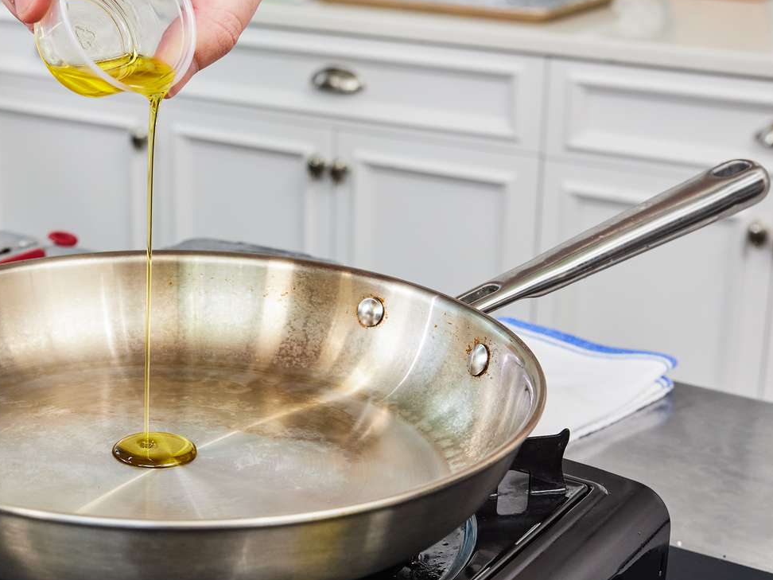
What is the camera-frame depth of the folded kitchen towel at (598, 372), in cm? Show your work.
Edge pixels: (500, 321), (675, 363)
Real size across the line of sight ≈ 13.9 cm
Apparent size = sqrt((675 - 500)^2 + (363 - 321)^2) = 180 px
Focal length ≈ 1310 px
Depth = focal length * real size / apparent size = 1310 * 13.9 / 180 = 101.2 cm
